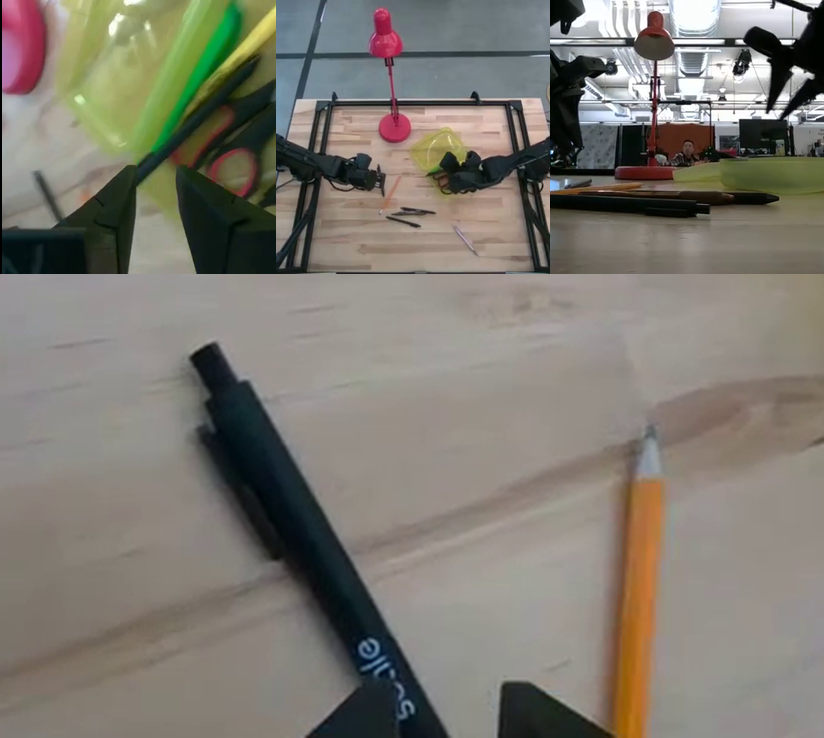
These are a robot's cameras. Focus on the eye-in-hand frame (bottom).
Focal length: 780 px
<question>Quick sanity check: is the black pen near <325, 570> closer than 30 mm to the end effector tips?</question>
<answer>no</answer>
<question>The orange pencil near <637, 594> is on the left or the right of the end effector?</question>
<answer>right</answer>
<question>how much further does the gripper need to advance to be level with the orange pencil near <637, 594></question>
<answer>78 mm</answer>
